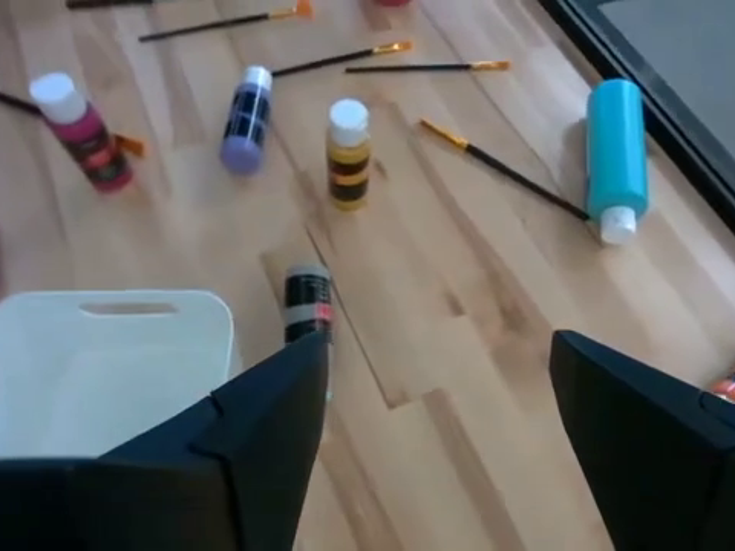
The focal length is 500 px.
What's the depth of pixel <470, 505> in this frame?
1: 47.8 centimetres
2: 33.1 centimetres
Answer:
2
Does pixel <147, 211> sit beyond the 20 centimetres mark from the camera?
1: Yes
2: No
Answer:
1
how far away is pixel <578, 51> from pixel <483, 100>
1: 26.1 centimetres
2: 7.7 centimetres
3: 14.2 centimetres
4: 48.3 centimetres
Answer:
3
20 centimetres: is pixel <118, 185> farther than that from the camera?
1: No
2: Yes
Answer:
2
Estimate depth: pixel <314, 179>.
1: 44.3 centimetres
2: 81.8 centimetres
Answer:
1
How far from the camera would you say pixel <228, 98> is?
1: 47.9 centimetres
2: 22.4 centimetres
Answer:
1
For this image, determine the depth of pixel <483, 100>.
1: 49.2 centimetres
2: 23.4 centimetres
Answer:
1
